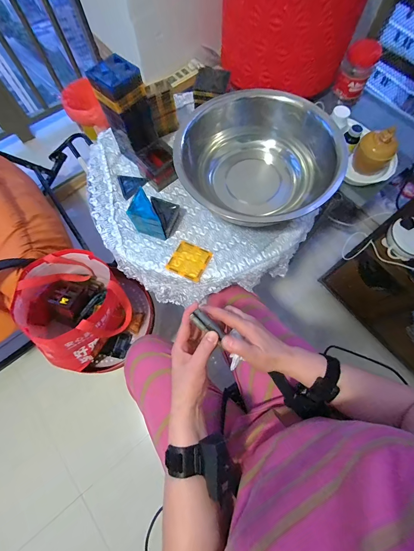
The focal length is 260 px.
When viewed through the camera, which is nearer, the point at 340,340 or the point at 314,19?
the point at 314,19

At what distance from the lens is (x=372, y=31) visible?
38.82 inches

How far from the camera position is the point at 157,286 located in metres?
0.631

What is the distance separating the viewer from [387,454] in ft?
0.755

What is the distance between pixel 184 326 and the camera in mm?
416

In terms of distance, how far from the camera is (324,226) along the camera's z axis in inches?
45.19

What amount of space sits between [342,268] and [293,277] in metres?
0.293

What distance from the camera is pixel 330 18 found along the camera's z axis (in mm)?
614

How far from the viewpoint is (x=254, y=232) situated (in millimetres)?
580

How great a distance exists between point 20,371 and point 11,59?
4.620ft

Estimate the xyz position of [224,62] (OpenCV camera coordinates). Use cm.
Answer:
(6.0, -71.2, 85.2)

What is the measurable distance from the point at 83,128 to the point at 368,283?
1.586m

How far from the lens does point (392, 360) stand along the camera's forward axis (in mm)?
1022

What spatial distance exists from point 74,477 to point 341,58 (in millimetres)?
1713

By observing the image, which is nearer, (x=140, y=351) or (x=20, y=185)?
(x=140, y=351)

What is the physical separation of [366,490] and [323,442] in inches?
3.79

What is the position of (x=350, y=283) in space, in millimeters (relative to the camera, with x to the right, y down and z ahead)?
(696, 41, 1237)

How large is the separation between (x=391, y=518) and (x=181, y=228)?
1.759 feet

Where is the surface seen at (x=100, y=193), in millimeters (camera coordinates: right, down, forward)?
(-262, -202, 629)

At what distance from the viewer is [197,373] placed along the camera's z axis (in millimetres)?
370

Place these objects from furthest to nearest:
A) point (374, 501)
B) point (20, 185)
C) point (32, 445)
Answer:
point (32, 445)
point (20, 185)
point (374, 501)

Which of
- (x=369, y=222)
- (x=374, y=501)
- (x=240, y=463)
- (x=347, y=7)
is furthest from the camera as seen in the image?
(x=369, y=222)
